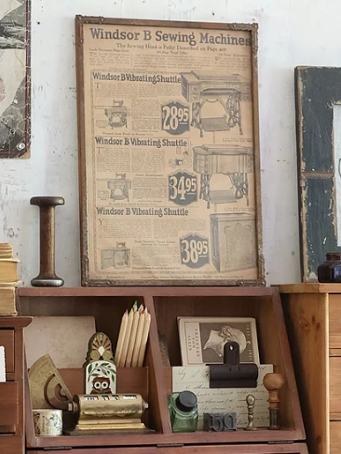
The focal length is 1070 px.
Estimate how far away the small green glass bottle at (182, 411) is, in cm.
343.0
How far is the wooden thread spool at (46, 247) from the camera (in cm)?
346.1
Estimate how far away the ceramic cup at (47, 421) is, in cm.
328.1
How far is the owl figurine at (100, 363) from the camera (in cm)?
340.2
